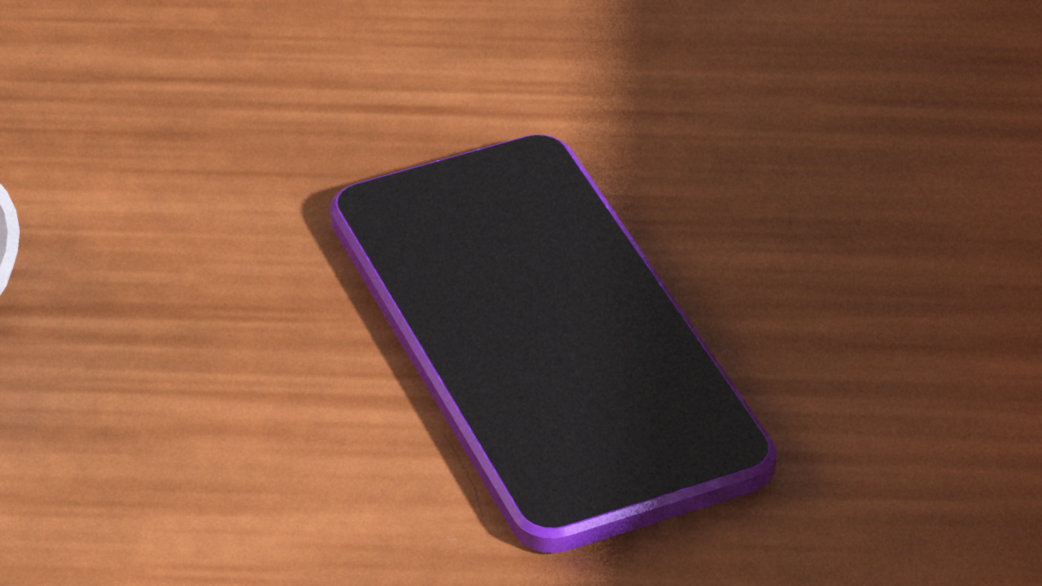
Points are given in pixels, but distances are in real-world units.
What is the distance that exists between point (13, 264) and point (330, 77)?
127mm

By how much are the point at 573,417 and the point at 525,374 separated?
19 millimetres

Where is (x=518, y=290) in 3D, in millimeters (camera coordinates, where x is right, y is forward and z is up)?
(-1, 878, 1)

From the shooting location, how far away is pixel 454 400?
2.783 ft

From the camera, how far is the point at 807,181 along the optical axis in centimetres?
92.2

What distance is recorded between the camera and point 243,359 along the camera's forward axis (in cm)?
87.2

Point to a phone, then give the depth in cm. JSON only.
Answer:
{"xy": [550, 343], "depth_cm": 86.3}

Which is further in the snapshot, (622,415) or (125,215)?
(125,215)

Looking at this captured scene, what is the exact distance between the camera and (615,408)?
2.774 feet

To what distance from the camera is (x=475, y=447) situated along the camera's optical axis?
83.7 cm

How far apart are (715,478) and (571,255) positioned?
8.8 cm

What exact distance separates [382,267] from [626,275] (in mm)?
63

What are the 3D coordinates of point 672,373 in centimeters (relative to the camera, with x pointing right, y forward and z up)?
(3.8, 85.5, -2.0)

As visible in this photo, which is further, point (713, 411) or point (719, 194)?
point (719, 194)

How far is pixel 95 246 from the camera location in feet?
2.971

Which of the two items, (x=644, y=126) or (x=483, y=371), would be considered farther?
(x=644, y=126)

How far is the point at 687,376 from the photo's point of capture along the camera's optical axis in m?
0.854

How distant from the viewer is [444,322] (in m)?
0.870
